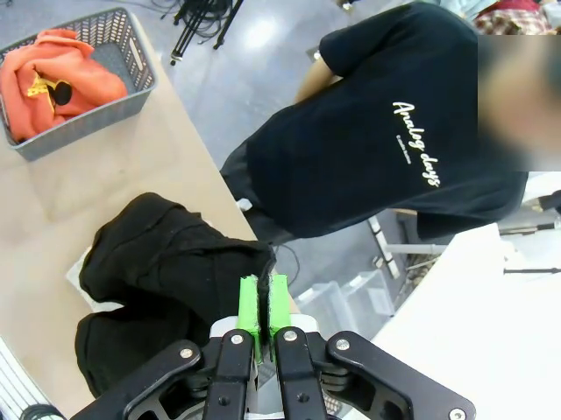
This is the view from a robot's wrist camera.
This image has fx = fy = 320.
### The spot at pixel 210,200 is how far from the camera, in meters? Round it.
Approximately 0.69 m.

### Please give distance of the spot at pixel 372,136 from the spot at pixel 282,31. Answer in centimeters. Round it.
Looks like 184 cm.

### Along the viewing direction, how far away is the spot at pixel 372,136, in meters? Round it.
Looks like 0.55 m.

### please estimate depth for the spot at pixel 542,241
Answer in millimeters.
1903 mm from the camera.

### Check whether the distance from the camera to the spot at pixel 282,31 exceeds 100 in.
No.

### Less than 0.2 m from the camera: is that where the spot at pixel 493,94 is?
No.

